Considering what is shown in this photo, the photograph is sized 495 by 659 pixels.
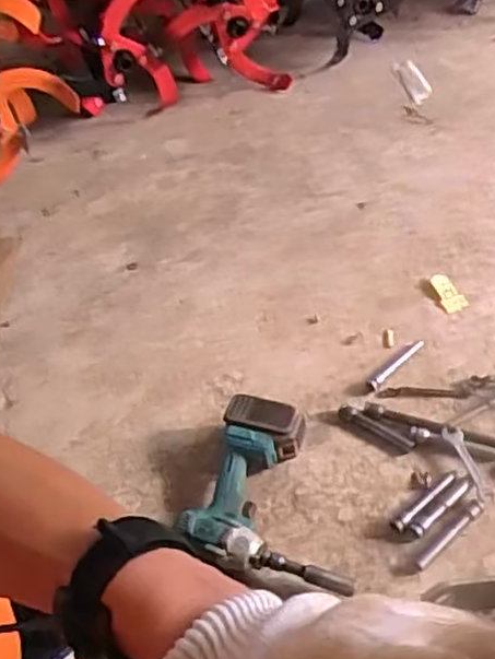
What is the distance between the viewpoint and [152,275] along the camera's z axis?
57.09 inches

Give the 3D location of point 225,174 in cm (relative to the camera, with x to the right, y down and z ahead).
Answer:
(-4.1, -31.9, 160.3)

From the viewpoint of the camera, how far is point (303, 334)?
4.245ft

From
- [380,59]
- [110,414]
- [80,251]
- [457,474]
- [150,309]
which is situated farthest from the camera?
[380,59]

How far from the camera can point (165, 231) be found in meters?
1.548

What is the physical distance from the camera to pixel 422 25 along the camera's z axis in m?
1.800

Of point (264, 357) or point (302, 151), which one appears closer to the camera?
point (264, 357)

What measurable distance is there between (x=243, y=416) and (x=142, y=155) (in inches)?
32.40

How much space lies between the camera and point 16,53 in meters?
1.693

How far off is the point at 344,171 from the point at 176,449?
0.694 m

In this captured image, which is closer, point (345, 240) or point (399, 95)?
point (345, 240)

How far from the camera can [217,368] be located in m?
1.282

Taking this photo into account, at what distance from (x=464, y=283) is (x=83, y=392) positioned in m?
0.689

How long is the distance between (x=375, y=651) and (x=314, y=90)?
5.369 ft

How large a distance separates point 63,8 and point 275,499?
1130 mm

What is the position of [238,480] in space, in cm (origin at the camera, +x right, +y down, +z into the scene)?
(-1.1, 21.8, 107.4)

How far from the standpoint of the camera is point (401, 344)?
4.108ft

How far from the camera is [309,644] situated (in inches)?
11.01

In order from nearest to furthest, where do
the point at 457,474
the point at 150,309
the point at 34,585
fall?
the point at 34,585, the point at 457,474, the point at 150,309

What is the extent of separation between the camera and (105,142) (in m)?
1.791

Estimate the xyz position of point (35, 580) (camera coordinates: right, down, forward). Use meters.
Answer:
(-0.105, 0.126, 0.379)

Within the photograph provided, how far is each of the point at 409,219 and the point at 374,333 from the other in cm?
27.3

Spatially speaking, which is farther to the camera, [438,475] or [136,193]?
[136,193]
